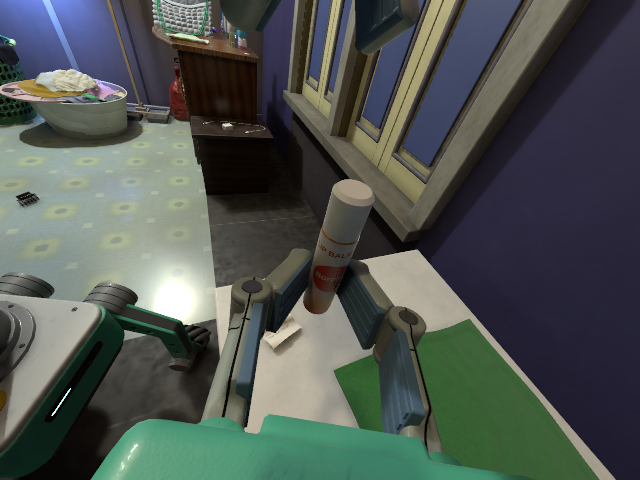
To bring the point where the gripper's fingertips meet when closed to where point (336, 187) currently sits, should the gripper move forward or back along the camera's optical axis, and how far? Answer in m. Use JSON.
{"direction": "back", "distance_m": 0.035}

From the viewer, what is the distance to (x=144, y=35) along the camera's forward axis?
1.71m

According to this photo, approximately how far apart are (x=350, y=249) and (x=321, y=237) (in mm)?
14

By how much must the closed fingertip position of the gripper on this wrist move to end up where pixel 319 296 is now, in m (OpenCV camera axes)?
(-0.003, 0.009, 0.004)

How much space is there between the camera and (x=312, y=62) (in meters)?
1.27

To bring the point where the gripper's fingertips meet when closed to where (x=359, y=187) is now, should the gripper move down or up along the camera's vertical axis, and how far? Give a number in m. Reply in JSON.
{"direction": "up", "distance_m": 0.043}

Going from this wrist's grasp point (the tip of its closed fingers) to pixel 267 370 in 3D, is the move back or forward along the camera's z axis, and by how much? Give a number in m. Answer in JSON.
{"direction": "forward", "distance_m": 0.206}

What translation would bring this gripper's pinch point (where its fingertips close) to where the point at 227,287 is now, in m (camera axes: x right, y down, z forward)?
(-0.167, 0.062, 0.286)

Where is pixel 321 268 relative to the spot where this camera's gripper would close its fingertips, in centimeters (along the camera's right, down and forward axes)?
(-0.2, -0.8, -1.1)

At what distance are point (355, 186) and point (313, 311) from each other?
83mm

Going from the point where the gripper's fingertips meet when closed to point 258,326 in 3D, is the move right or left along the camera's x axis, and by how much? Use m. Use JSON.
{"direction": "left", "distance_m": 0.023}

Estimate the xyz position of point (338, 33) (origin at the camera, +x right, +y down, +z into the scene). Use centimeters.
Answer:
(8.2, -91.1, 102.3)

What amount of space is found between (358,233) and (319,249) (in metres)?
0.02

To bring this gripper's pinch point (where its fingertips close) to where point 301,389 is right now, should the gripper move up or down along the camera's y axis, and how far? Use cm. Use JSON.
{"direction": "down", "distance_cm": 18.6}

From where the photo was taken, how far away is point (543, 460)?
31.5 centimetres

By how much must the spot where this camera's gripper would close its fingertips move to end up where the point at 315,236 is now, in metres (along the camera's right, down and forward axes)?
(-0.028, -0.042, 1.167)

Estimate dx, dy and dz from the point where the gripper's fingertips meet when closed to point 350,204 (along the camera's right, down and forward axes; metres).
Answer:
(0.008, -0.036, -0.039)

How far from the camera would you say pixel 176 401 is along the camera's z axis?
2.211 feet

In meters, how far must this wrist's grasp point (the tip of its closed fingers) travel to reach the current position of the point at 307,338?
0.28

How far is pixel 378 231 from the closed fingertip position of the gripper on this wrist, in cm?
78.3
